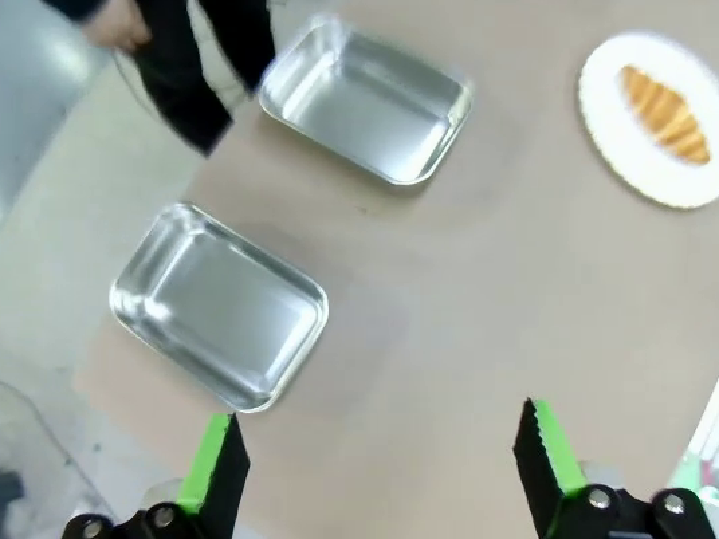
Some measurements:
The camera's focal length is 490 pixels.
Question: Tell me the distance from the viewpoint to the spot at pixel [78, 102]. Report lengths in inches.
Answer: 60.3 in

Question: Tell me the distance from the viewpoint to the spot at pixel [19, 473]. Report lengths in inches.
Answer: 50.2 in

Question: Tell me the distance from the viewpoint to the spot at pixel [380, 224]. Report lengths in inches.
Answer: 18.5 in

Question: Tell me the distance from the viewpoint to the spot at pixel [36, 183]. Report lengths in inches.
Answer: 58.4 in

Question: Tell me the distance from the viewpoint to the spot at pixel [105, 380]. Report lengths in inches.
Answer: 17.6 in

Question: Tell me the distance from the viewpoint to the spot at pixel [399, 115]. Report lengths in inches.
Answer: 19.3 in

